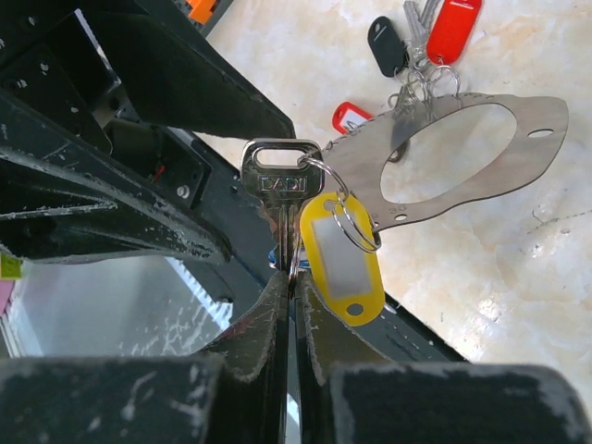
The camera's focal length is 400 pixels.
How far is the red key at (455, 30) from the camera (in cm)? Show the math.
Physical span ≈ 2.2 cm
Opposite edges: (435, 22), (468, 35)
Apparent span = sqrt((468 - 435)^2 + (35 - 22)^2) = 35 px
Distance from the camera = focal length * physical span / apparent span = 400 * 2.2 / 35 = 25.1 cm
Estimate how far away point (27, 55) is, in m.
0.134
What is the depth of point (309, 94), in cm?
32.6
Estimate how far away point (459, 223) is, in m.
0.246
